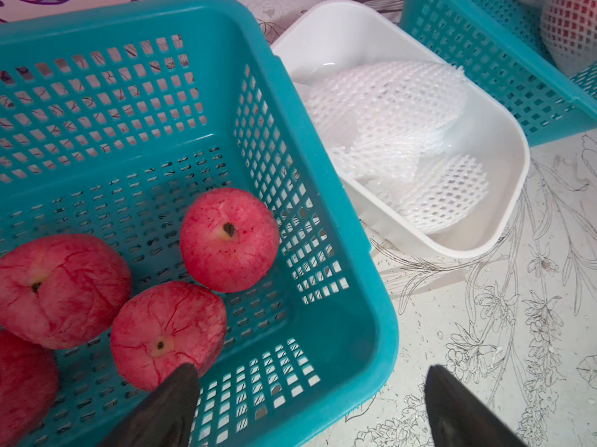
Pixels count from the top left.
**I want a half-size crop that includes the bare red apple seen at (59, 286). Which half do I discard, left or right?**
right

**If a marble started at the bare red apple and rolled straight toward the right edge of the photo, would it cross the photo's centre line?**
yes

